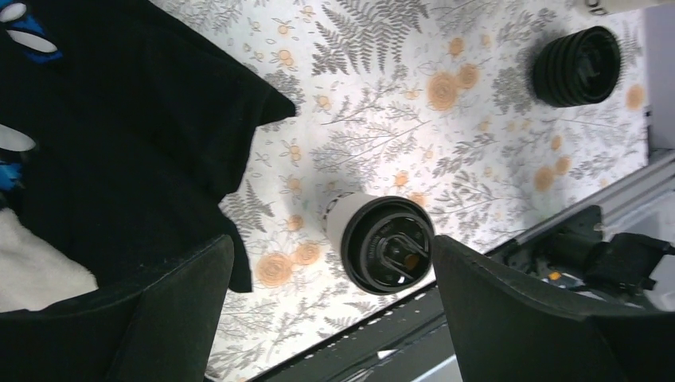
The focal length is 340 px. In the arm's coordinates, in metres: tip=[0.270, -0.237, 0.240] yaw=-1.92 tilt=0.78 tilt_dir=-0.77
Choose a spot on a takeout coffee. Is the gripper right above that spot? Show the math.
Takeout coffee: at (388, 243)
Spot straight below the gripper: (255, 178)
Error right in the picture ≈ 0.089 m
Error up in the picture ≈ -0.044 m
Picture right, in the arm's axes = (cos(yaw), sin(yaw)) = (cos(-1.92), sin(-1.92)) = (-0.342, -0.940)
Picture up, in the arm's axes = (-sin(yaw), cos(yaw)) = (0.940, -0.342)
Move = error right × picture right + error up × picture up = 0.089 × (-0.342, -0.940) + (-0.044) × (0.940, -0.342) = (-0.072, -0.069) m
Target = tip + move = (0.270, -0.237) + (-0.072, -0.069) = (0.198, -0.306) m
Distance to move = √((-0.072)² + (-0.069)²) = 0.100 m
Lined up (within 0.02 m)? 0.100 ≥ 0.02, so no
